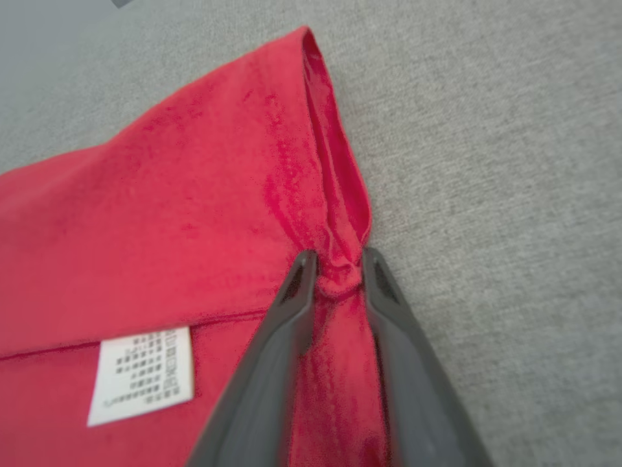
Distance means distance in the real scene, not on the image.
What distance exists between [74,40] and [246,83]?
243 millimetres

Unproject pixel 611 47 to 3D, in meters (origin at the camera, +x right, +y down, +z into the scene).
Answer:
(0.096, -0.060, 0.093)

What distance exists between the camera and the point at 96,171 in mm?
126

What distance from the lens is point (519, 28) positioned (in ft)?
0.353

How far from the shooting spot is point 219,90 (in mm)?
115

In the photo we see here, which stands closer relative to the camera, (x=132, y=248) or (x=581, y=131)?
(x=581, y=131)

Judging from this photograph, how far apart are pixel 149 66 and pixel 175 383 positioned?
17.3cm

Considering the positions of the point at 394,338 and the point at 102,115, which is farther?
the point at 102,115

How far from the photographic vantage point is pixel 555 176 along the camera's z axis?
85 millimetres

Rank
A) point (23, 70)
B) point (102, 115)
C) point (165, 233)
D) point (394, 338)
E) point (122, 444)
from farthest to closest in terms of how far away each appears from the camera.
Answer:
point (23, 70) → point (102, 115) → point (165, 233) → point (122, 444) → point (394, 338)

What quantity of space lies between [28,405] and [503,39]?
8.20 inches

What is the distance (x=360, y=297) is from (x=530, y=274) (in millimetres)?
44

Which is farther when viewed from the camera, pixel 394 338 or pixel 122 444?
pixel 122 444

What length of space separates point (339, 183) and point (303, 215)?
16 millimetres

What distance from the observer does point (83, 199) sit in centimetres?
12.6

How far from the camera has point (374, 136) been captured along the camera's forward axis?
11.1 cm

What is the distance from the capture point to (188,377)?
0.093 meters

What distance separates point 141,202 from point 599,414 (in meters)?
0.146

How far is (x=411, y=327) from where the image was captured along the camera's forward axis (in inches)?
2.70

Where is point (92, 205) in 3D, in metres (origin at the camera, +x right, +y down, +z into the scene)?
(-0.083, -0.011, 0.125)

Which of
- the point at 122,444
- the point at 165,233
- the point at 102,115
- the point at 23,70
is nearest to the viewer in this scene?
the point at 122,444

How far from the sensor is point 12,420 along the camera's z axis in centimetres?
10.9

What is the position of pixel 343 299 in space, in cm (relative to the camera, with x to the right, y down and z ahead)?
(0.9, 1.8, 8.9)
